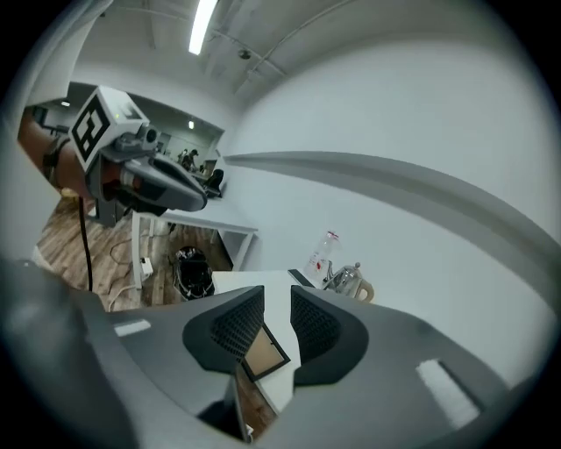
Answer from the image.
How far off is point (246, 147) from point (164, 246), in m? roughly 1.76 m
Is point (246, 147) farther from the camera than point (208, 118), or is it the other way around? point (208, 118)
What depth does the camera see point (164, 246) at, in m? roughly 1.33 m
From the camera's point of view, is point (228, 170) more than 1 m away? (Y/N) Y
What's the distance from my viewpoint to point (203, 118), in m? roughly 2.32 m
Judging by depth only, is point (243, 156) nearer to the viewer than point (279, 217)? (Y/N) N
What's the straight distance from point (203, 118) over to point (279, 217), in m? roughly 3.11 m
